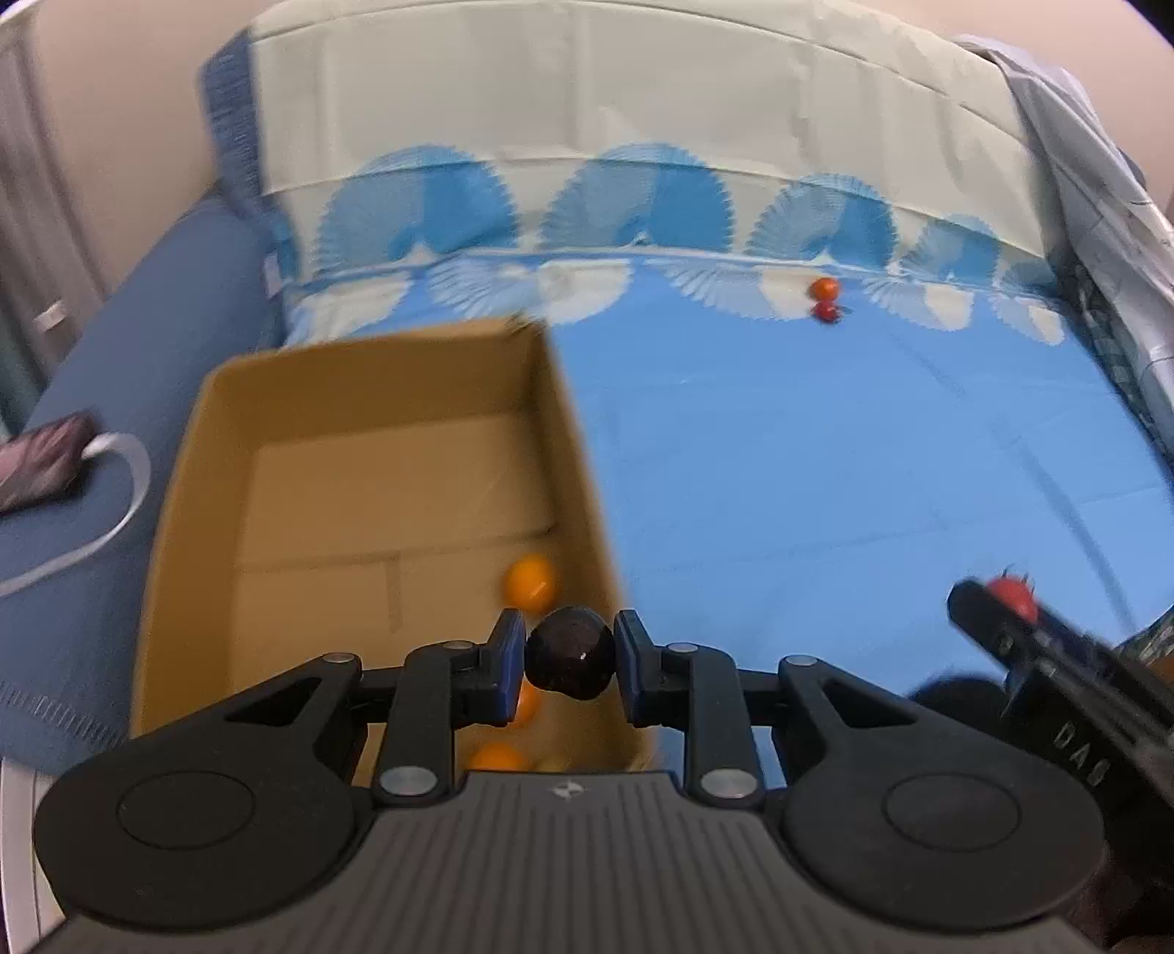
<question>What is the distance between the orange fruit at pixel column 532, row 584 and the dark round fruit at pixel column 569, row 647, measured point to point?
A: 71 millimetres
B: 128 millimetres
C: 231 millimetres</question>
<answer>C</answer>
<question>Looking at the orange fruit at pixel column 532, row 584, how wide is it?
A: 17 millimetres
B: 36 millimetres</question>
<answer>B</answer>
